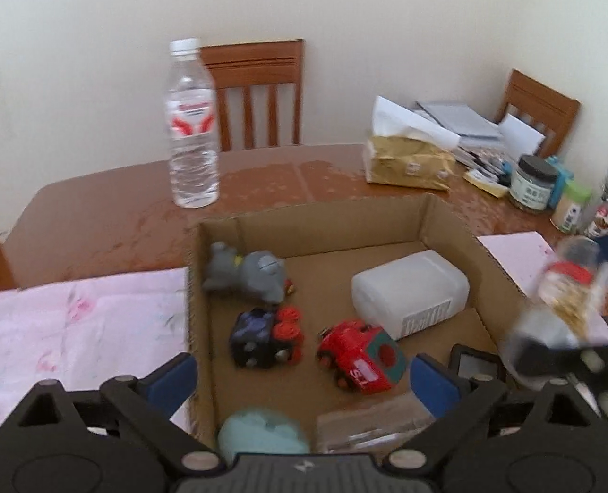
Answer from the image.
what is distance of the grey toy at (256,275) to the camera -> 278 millimetres
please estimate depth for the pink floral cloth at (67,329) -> 286 millimetres
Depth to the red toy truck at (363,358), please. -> 213 millimetres
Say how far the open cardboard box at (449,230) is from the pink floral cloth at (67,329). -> 399 millimetres
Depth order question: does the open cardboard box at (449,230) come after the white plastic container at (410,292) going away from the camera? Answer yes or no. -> Yes
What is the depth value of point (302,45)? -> 1031 millimetres
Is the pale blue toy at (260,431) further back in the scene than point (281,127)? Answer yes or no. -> No
